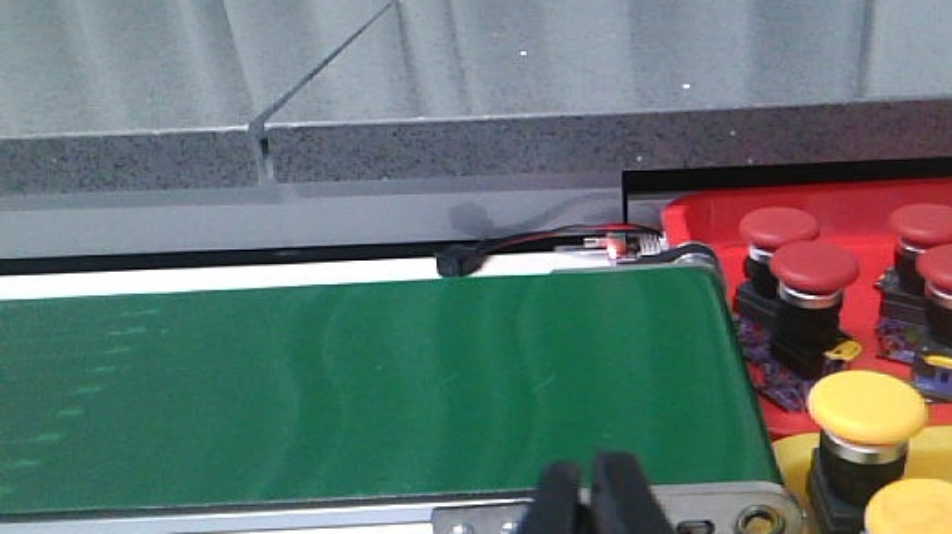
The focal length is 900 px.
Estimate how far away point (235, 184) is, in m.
0.566
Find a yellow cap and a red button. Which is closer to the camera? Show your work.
Yellow cap: at (857, 404), depth ≈ 30.3 cm
Red button: at (813, 267), depth ≈ 39.4 cm
Comparison: 30.3 < 39.4
Answer: yellow cap
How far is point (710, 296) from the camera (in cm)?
39.1
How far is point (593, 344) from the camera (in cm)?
36.1
